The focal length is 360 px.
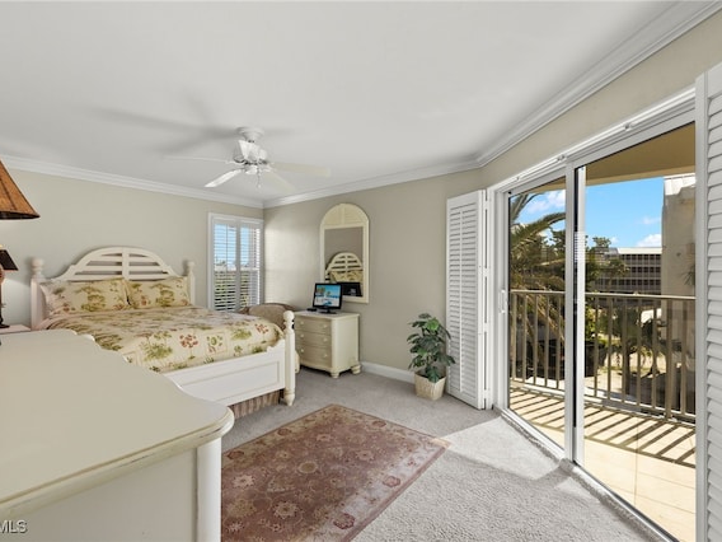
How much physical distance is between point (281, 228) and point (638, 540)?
16.3 ft

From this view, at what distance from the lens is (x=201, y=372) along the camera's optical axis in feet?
9.09

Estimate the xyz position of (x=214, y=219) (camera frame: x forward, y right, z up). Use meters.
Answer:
(5.18, -2.15, 0.75)

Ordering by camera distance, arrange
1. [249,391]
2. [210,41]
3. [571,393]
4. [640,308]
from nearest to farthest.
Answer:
1. [210,41]
2. [640,308]
3. [571,393]
4. [249,391]

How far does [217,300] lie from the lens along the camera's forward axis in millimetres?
5223

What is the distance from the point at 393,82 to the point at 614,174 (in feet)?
4.59

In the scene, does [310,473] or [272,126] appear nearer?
[310,473]

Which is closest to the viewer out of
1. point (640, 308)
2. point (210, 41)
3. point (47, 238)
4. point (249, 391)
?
point (210, 41)

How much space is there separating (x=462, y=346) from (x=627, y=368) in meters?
1.46

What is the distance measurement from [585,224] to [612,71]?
869 millimetres

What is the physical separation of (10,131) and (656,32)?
168 inches

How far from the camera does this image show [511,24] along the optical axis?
1.67 metres

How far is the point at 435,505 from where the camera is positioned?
202 centimetres

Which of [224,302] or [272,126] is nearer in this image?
[272,126]

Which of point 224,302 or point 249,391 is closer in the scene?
point 249,391

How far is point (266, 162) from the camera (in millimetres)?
2908

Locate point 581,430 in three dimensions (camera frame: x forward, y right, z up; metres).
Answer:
(2.38, 1.41, -1.02)

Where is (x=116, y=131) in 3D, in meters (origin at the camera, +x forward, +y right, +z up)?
(2.80, -1.96, 1.11)

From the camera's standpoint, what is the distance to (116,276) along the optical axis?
416cm

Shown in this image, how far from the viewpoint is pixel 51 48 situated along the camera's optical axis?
1.75 m

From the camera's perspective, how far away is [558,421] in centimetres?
299

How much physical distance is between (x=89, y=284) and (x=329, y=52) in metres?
3.56

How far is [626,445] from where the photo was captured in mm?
2275
